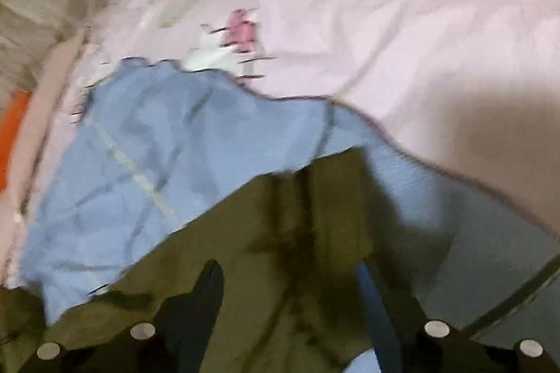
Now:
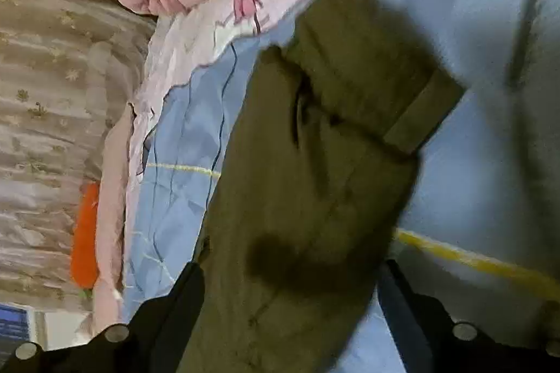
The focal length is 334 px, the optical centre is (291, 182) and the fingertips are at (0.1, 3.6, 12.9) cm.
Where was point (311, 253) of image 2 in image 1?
[254, 357]
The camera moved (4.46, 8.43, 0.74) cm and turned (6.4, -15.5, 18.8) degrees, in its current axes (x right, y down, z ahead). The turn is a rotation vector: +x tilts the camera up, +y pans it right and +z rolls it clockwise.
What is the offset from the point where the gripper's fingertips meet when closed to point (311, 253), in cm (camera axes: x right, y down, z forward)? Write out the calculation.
In image 1: (254, 357)
Lens distortion: too large to triangulate
Depth ~ 13.7 cm
Right of the camera = (x - centre x) * depth / focal length = (311 - 291) * 13.7 / 334 = 0.8 cm
Down from the camera = (y - centre y) * depth / focal length = (253 - 182) * 13.7 / 334 = 2.9 cm
Offset = (right, down, depth) - fingertips = (0.8, 2.9, 13.7) - (0.1, 3.6, 12.9) = (0.7, -0.7, 0.8) cm
If I closed now, would that point be between the fingertips? maybe
